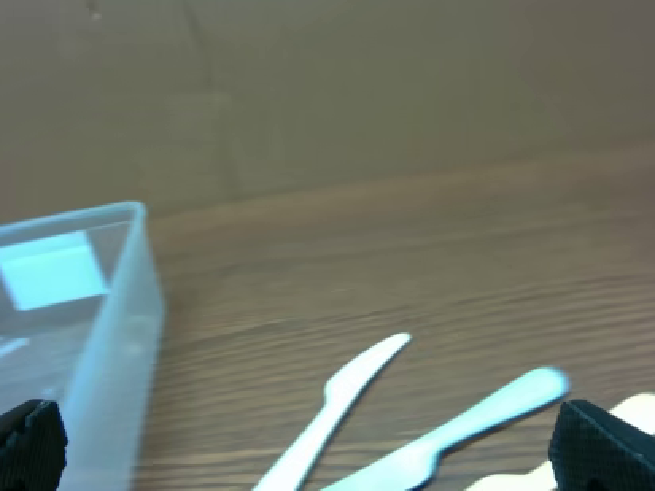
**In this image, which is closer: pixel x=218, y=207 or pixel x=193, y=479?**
pixel x=193, y=479

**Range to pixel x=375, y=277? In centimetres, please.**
about 45 centimeters

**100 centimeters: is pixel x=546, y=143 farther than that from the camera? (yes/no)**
no

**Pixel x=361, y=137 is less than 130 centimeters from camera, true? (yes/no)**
yes

